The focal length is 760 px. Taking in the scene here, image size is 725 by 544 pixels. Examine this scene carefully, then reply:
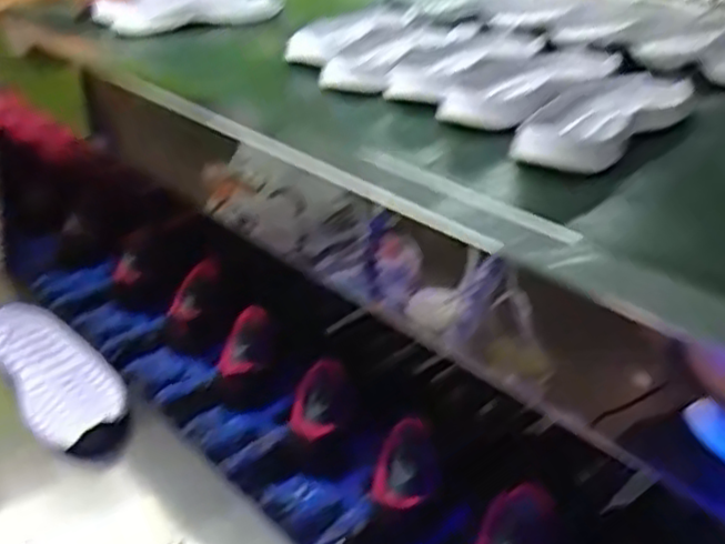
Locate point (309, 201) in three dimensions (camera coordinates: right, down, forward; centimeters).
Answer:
(-8.2, -10.8, 115.8)

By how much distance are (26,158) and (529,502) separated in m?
1.17

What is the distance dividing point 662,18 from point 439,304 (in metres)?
0.40

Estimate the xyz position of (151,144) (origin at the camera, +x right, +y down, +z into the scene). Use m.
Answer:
(-0.443, -0.267, 1.580)

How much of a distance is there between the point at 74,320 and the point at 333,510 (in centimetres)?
51.1

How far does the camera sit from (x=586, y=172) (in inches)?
20.41

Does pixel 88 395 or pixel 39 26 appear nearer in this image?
pixel 88 395

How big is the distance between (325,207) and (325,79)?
1.487 feet

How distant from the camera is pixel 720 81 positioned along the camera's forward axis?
27.57 inches

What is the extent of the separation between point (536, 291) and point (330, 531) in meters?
0.44

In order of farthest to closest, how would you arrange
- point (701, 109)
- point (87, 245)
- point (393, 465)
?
point (87, 245), point (393, 465), point (701, 109)

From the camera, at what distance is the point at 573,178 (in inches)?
20.54

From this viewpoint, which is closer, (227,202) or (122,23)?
(122,23)

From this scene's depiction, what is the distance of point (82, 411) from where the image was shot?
795 millimetres

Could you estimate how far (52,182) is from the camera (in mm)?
1416

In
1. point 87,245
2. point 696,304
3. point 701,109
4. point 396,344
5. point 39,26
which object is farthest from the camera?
point 87,245

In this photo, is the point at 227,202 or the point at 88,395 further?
the point at 227,202

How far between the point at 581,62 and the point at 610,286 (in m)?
0.38

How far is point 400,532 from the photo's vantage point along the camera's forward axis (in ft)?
2.37

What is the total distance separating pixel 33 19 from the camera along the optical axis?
1.04 meters

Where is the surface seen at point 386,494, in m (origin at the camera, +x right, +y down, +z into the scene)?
(0.022, 0.204, 0.691)

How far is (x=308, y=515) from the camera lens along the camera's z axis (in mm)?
752

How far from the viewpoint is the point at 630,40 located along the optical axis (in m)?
0.76
